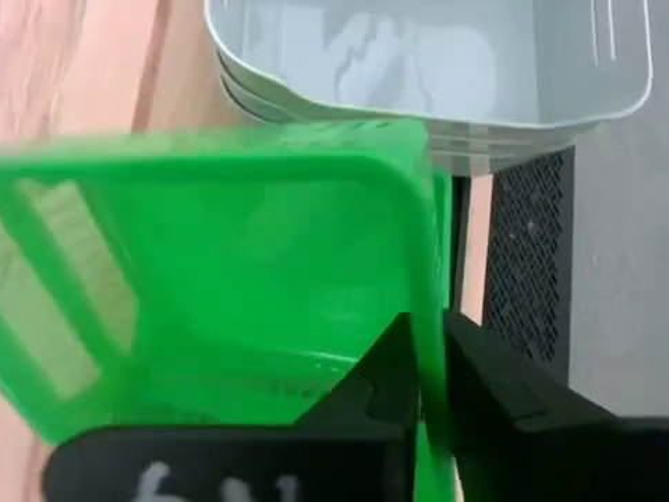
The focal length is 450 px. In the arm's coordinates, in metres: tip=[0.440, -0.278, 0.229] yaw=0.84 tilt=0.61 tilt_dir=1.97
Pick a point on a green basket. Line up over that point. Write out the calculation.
Green basket: pixel (421, 301)
Spot straight below the gripper: (300, 334)
Offset right in the picture ≈ -0.011 m (measured in the arm's xy plane; from this camera angle, the point appears right of the landing spot)
Offset up in the picture ≈ 0.003 m
Picture right, in the arm's axes = (cos(yaw), sin(yaw)) = (cos(0.84), sin(0.84)) = (0.667, 0.745)
Picture up, in the arm's axes = (-sin(yaw), cos(yaw)) = (-0.745, 0.667)
Move = offset right × picture right + offset up × picture up = -0.011 × (0.667, 0.745) + 0.003 × (-0.745, 0.667) = (-0.010, -0.006) m
Target = tip + move = (0.440, -0.278) + (-0.010, -0.006) = (0.430, -0.284) m
Length of the move = √((-0.010)² + (-0.006)²) = 0.012 m
Lined up before the move (within 0.02 m)? 0.012 < 0.02, so yes
